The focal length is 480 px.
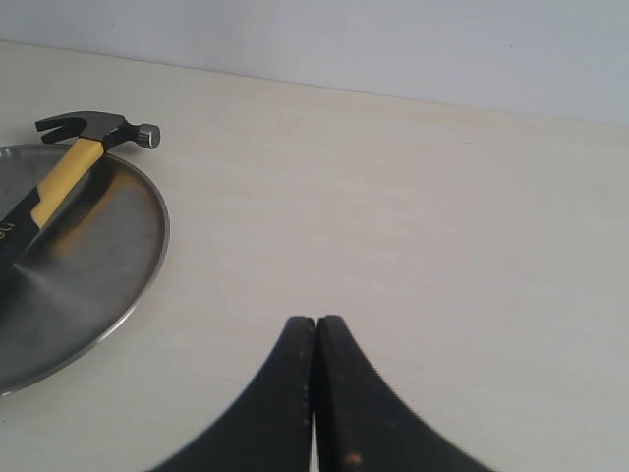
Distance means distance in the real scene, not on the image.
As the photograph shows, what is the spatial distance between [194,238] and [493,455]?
28.4 cm

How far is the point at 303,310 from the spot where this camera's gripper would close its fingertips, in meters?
0.270

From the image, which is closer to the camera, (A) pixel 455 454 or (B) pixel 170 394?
(A) pixel 455 454

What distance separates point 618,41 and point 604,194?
0.162 m

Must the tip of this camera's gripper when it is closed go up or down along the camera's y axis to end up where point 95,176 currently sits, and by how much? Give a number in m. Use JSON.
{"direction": "up", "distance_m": 0.072}

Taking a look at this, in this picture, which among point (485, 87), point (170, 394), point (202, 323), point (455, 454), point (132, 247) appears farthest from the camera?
point (485, 87)

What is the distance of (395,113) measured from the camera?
584mm

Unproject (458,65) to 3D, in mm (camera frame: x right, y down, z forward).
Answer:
(168, -174, 562)

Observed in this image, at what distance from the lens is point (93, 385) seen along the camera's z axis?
333mm

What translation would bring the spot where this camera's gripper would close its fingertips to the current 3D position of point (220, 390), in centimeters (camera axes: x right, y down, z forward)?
(-6.5, 8.7, 21.7)

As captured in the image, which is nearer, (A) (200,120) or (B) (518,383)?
(B) (518,383)

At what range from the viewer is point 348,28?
1.797ft

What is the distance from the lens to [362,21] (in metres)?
0.539

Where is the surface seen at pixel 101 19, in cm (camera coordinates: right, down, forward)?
(-25.4, -23.7, 58.8)

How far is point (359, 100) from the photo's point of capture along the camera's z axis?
59.7 cm

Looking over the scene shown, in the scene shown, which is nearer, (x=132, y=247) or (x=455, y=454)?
(x=455, y=454)

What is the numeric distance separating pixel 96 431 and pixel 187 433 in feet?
0.188

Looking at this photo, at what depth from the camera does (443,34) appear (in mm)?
537

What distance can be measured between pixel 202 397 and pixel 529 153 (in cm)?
42.9

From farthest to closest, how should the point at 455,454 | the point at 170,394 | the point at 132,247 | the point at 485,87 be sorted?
the point at 485,87, the point at 132,247, the point at 170,394, the point at 455,454

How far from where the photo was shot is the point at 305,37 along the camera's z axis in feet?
1.855

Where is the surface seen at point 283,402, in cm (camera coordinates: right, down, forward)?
(-0.5, 3.0, 7.9)

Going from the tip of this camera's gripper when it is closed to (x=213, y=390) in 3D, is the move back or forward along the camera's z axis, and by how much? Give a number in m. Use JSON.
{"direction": "forward", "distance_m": 0.216}

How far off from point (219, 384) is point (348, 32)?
1.324 ft

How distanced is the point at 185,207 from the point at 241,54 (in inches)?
9.38

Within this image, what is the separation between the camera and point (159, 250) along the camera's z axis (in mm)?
405

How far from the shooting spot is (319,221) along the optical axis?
454mm
